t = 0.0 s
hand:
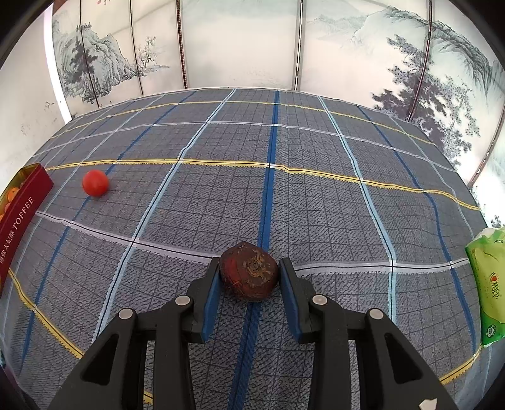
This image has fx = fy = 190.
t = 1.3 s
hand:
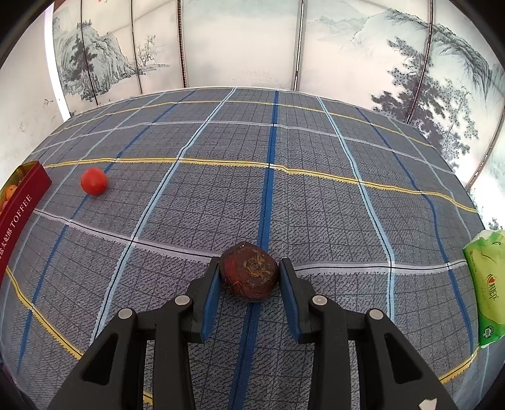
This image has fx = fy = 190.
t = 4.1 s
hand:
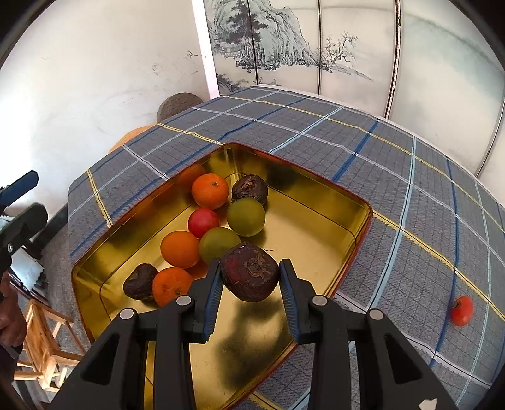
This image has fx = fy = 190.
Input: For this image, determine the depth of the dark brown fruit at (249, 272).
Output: 10.1 centimetres
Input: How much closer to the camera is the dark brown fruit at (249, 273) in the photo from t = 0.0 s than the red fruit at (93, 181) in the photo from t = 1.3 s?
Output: 5.6 centimetres
